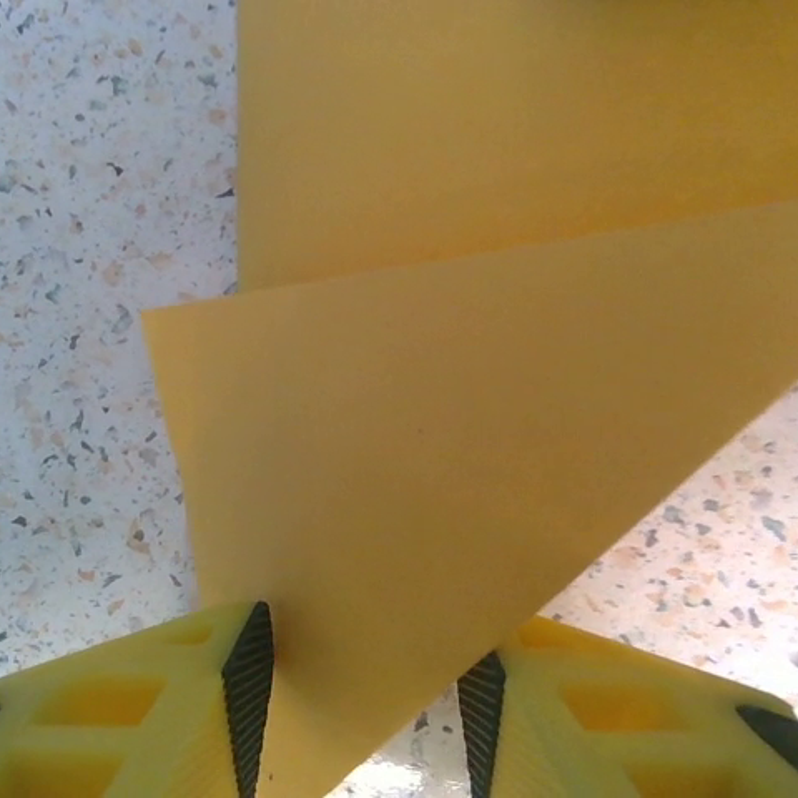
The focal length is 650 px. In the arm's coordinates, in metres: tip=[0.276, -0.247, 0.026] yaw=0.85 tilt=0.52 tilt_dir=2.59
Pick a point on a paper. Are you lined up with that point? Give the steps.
Paper: at (414, 444)
Going straight down, the gripper lands at: (365, 628)
Offset right in the image ≈ 0.007 m
Offset up in the image ≈ 0.026 m
Image right, in the arm's axes = (cos(yaw), sin(yaw)) = (cos(0.85), sin(0.85)) = (0.660, 0.751)
Image up, in the arm's axes = (-sin(yaw), cos(yaw)) = (-0.751, 0.660)
Move = offset right · image right + offset up · image up = 0.007 · (0.660, 0.751) + 0.026 · (-0.751, 0.660) = (-0.015, 0.022) m
Target = tip + move = (0.276, -0.247) + (-0.015, 0.022) = (0.261, -0.225) m
Length of the move = √((-0.015)² + 0.022²) = 0.027 m
Lined up (within 0.02 m)? 0.027 ≥ 0.02, so no
